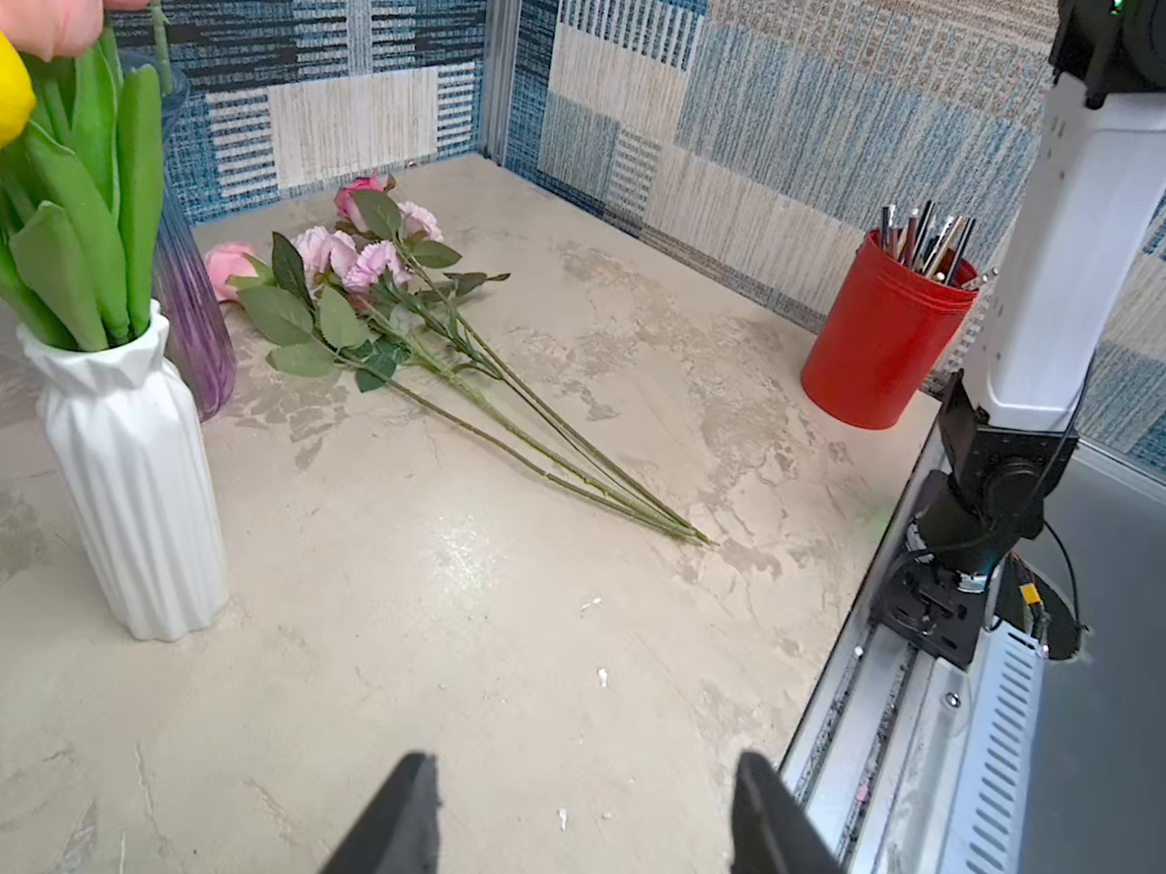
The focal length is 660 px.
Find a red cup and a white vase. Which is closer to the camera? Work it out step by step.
Red cup: at (893, 320), depth ≈ 59.6 cm
White vase: at (118, 402), depth ≈ 28.0 cm
Compare the depths: 28.0 < 59.6
Answer: white vase
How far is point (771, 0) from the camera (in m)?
0.734
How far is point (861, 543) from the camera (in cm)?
54.1
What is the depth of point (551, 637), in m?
0.423
